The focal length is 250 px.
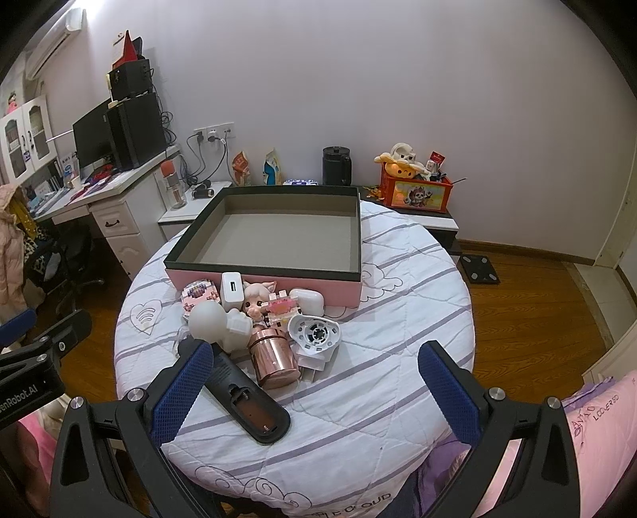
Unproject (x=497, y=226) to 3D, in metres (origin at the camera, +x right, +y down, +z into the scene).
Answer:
(1.270, -0.325, 1.326)

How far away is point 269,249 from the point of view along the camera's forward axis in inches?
16.04

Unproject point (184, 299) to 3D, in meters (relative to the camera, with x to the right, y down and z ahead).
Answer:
(-0.170, 0.034, 0.292)

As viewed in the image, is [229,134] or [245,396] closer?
[245,396]

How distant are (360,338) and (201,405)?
20.2 centimetres

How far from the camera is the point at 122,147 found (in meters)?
0.808

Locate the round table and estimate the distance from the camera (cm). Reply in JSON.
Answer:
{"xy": [398, 319], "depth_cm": 29.9}

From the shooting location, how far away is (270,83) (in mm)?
921

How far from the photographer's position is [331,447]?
19.3cm

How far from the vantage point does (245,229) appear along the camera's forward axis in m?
0.452

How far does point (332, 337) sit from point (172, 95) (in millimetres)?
1488

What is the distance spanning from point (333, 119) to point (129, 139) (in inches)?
40.01

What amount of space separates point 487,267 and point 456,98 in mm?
1072

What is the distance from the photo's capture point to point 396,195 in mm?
1060

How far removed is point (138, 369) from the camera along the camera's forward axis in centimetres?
24.8

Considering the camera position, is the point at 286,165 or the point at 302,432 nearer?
the point at 302,432

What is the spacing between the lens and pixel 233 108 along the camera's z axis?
1016 mm

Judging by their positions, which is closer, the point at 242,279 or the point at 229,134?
the point at 242,279
